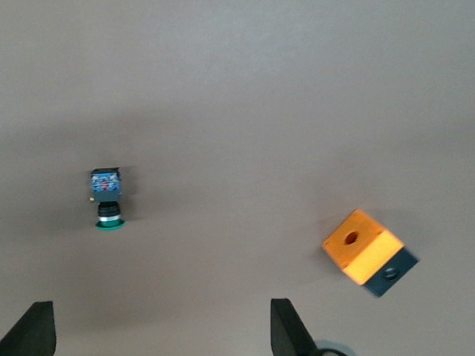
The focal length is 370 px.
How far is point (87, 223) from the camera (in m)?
0.509
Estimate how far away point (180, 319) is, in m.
0.551
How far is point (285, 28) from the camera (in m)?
0.446
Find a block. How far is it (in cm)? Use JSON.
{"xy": [363, 249], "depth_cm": 44.8}
